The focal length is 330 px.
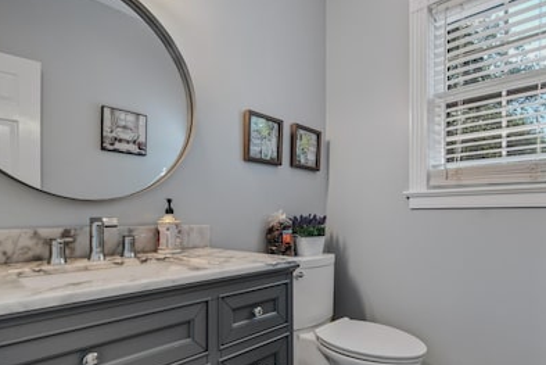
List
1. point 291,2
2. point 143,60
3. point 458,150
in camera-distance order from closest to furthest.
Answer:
1. point 143,60
2. point 458,150
3. point 291,2

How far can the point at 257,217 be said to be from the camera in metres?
1.77

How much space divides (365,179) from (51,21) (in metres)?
1.60

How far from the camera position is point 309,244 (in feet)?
5.77

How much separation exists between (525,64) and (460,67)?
0.97ft

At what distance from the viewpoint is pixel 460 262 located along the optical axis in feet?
5.21

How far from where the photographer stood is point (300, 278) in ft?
5.33

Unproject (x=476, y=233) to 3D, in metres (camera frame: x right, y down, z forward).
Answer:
(1.01, 0.26, 1.55)

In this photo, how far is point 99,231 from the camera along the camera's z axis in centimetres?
113

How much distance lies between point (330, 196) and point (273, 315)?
127cm

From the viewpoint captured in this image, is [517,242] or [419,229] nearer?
[517,242]

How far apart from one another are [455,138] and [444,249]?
23.4 inches

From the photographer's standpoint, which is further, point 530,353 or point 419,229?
point 419,229

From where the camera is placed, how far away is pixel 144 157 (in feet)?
4.48

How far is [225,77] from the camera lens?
1697 millimetres

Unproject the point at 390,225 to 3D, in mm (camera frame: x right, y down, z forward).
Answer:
(686, 257, 1867)

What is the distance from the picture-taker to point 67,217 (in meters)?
1.18

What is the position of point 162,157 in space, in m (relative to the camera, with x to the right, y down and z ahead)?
(-0.44, -0.09, 1.42)

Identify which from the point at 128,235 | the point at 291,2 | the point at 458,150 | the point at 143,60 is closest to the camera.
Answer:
the point at 128,235

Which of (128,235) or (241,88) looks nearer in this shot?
(128,235)

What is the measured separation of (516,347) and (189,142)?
5.73 ft

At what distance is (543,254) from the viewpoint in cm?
136

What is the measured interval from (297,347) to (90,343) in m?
1.19
